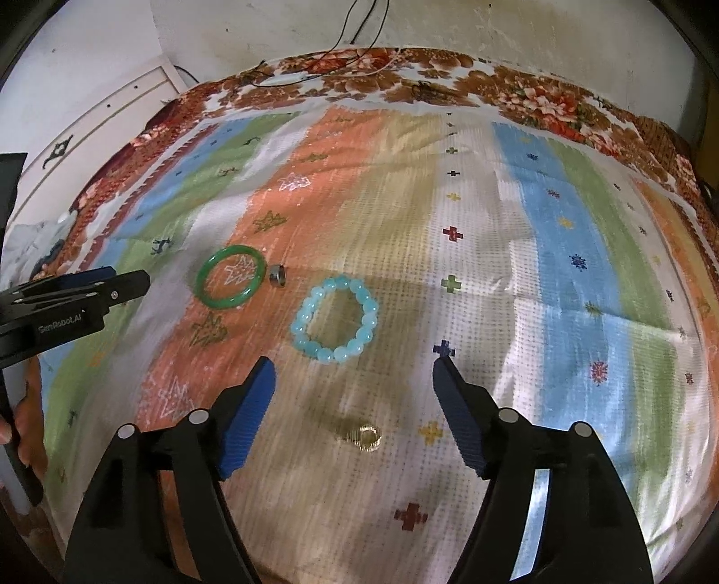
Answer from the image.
(1) Measure the straight-line distance from the spot at pixel [282, 81] to the spot at pixel [369, 381]. [millimetres] Return JSON.
Solution: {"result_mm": 848}
(2) Which lies at the greater depth: the spot at pixel [453, 161] or the spot at pixel [369, 381]? Return JSON.
Solution: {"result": "spot at pixel [453, 161]"}
(3) How much is the distance from the spot at pixel [319, 188] to the spot at pixel [283, 246]? [millimetres] Return JSON.
Solution: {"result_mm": 94}
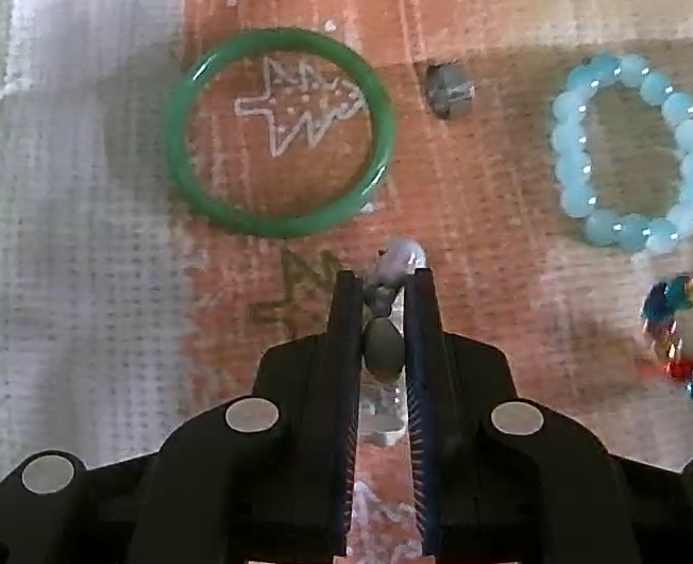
(4) Measure the straight-line distance from the spot at pixel [502, 334] to the spot at pixel [127, 35]. [millimetres] Return JSON.
Solution: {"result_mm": 160}
(5) How much is the distance from the spot at pixel [124, 274] to the spot at pixel [687, 49]? [millimetres] Return JSON.
Solution: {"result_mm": 216}
